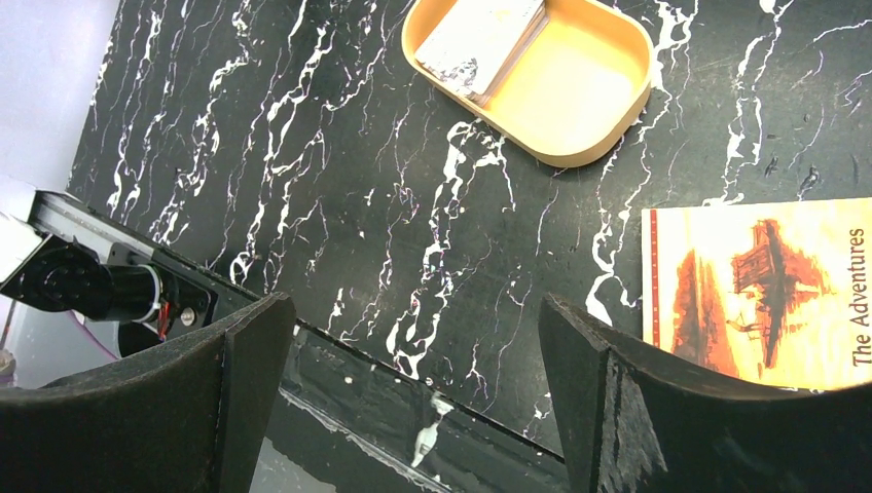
Distance from the claw tips to the book at (755, 269) is estimated at 224 millimetres.
To reach the orange tray at (568, 102), the hand has to go right.
